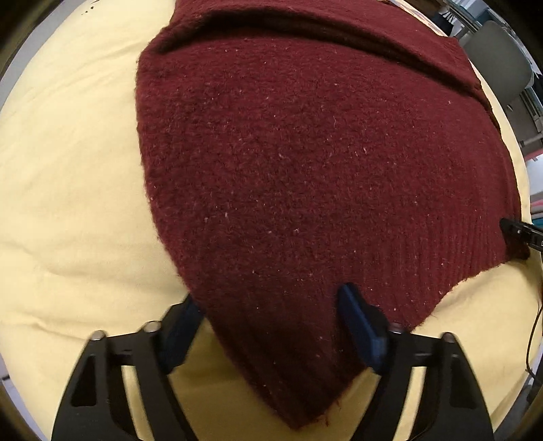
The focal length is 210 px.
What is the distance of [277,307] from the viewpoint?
88 millimetres

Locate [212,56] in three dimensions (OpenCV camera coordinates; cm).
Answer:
(-3.2, -9.1, 7.9)

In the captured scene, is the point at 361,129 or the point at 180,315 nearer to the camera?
the point at 180,315

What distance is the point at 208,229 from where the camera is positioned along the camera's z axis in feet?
0.267

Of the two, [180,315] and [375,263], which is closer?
[180,315]

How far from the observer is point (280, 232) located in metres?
0.088

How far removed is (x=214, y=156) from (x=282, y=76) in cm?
5.7

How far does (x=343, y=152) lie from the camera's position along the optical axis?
0.093 m

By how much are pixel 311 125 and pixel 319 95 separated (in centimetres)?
2.0

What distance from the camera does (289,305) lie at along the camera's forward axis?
3.50 inches

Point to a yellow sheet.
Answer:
(68,169)

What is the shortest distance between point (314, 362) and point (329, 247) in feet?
0.201

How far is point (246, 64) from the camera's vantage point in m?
0.083

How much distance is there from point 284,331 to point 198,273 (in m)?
0.047

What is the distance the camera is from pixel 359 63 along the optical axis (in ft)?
0.326

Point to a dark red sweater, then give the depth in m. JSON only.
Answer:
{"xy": [305, 163], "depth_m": 0.090}

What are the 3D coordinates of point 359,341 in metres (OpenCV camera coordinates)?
(0.035, 0.045, 0.070)

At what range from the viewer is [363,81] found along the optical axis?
3.84 inches
